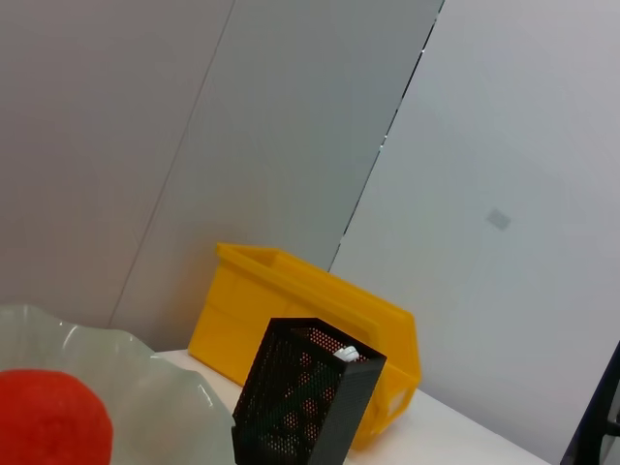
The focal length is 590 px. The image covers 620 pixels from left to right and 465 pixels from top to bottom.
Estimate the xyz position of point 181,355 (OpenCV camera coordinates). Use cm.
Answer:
(-12.3, 12.2, 59.5)

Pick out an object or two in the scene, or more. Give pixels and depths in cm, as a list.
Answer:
- pen holder [300, 407]: 41.7 cm
- trash can [291, 300]: 54.9 cm

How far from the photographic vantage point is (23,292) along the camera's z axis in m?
0.468

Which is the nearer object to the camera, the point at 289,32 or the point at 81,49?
the point at 81,49

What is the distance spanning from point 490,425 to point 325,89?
0.510m

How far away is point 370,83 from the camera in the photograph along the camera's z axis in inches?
31.09

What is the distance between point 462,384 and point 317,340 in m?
0.424

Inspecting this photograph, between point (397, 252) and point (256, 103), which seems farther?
point (397, 252)

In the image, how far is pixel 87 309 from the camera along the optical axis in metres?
0.534

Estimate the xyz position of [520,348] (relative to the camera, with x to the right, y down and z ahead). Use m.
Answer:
(0.297, 0.156, 0.814)

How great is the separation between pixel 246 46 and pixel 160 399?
0.340m

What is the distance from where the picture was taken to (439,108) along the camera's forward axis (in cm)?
86.0

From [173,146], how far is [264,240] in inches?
8.53

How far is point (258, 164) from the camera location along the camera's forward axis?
656 millimetres

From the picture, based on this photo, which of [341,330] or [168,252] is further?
[168,252]

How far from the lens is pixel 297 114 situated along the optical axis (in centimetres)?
68.1

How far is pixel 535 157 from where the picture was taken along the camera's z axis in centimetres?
81.3

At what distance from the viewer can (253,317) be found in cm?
56.7
